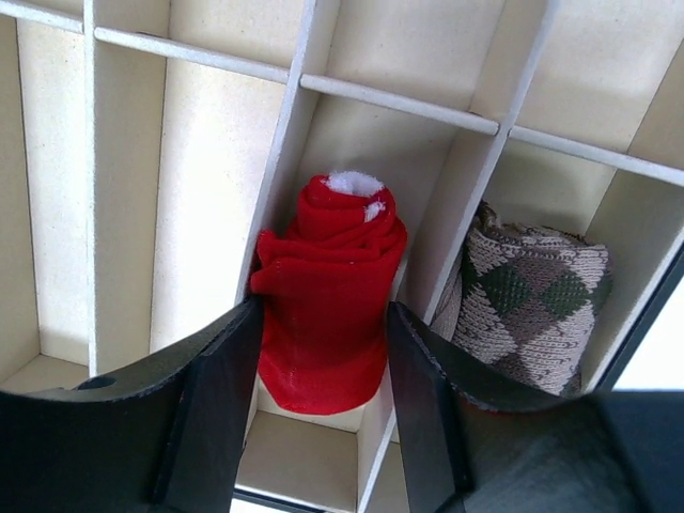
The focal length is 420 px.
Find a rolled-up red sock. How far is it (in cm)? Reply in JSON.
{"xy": [324, 278], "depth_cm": 13.2}
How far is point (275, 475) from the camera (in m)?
0.18
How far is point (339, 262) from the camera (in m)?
0.13
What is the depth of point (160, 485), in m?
0.07
